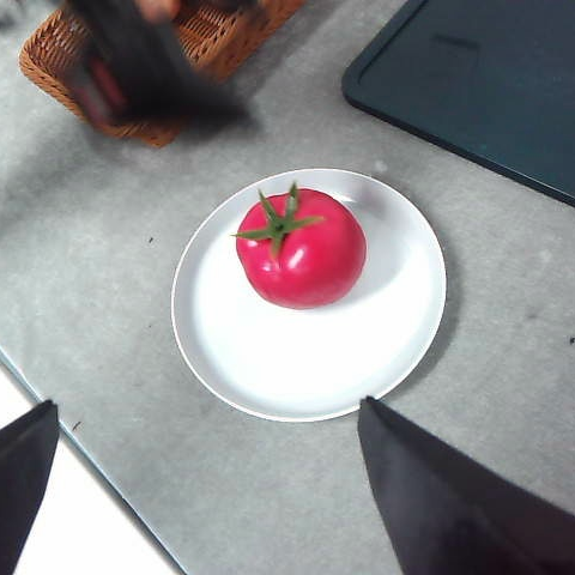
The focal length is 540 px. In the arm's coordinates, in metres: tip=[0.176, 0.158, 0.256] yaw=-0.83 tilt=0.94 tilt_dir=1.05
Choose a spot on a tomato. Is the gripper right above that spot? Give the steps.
Tomato: pixel (301, 244)
Spot straight below the gripper: (360, 520)
Gap right in the picture: about -0.005 m
Gap up in the picture: about 0.144 m
Picture right, in the arm's axes = (cos(yaw), sin(yaw)) = (cos(-0.83), sin(-0.83)) = (0.675, -0.738)
Picture up, in the arm's axes = (-sin(yaw), cos(yaw)) = (0.738, 0.675)
Move = gap right * picture right + gap up * picture up = -0.005 * (0.675, -0.738) + 0.144 * (0.738, 0.675) = (0.103, 0.101) m
New position = tip + move = (0.176, 0.158) + (0.103, 0.101) = (0.279, 0.259) m
Distance to move = sqrt(0.103^2 + 0.101^2) = 0.144 m
Lined up (within 0.02 m)? 0.144 >= 0.02, so no
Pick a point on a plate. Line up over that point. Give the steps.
Plate: pixel (283, 364)
Spot straight below the gripper: (360, 520)
Gap right in the picture: about -0.036 m
Gap up in the picture: about 0.097 m
Picture right, in the arm's axes = (cos(yaw), sin(yaw)) = (cos(-0.83), sin(-0.83)) = (0.675, -0.738)
Picture up, in the arm's axes = (-sin(yaw), cos(yaw)) = (0.738, 0.675)
Move = gap right * picture right + gap up * picture up = -0.036 * (0.675, -0.738) + 0.097 * (0.738, 0.675) = (0.047, 0.092) m
New position = tip + move = (0.176, 0.158) + (0.047, 0.092) = (0.223, 0.250) m
Distance to move = sqrt(0.047^2 + 0.092^2) = 0.103 m
Lined up before moving (within 0.02 m)? 0.103 >= 0.02, so no
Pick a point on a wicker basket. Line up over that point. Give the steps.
Wicker basket: pixel (218, 38)
Spot straight below the gripper: (360, 520)
Gap right in the picture: about -0.053 m
Gap up in the picture: about 0.340 m
Picture right, in the arm's axes = (cos(yaw), sin(yaw)) = (cos(-0.83), sin(-0.83)) = (0.675, -0.738)
Picture up, in the arm's axes = (-sin(yaw), cos(yaw)) = (0.738, 0.675)
Move = gap right * picture right + gap up * picture up = -0.053 * (0.675, -0.738) + 0.340 * (0.738, 0.675) = (0.215, 0.269) m
New position = tip + move = (0.176, 0.158) + (0.215, 0.269) = (0.391, 0.427) m
Distance to move = sqrt(0.215^2 + 0.269^2) = 0.344 m
Lined up before moving (within 0.02 m)? 0.344 >= 0.02, so no
